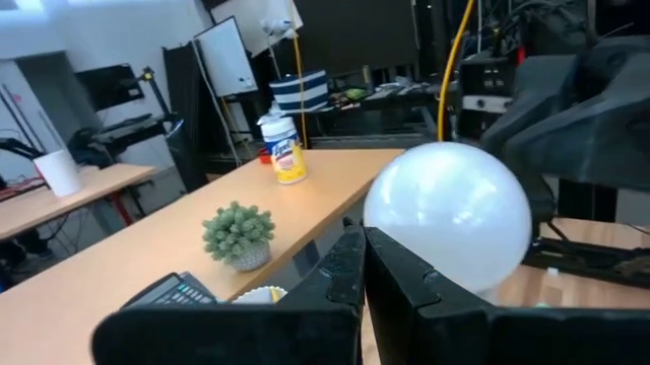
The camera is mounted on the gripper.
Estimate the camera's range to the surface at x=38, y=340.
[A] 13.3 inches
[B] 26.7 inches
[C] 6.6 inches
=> B
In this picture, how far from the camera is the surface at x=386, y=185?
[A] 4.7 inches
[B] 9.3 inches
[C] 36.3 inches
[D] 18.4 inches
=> A
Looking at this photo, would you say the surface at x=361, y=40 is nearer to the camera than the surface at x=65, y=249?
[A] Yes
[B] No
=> B
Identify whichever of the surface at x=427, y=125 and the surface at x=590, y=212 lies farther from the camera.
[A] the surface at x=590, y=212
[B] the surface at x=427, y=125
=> B
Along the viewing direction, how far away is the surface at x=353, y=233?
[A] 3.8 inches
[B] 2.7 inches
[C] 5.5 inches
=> A
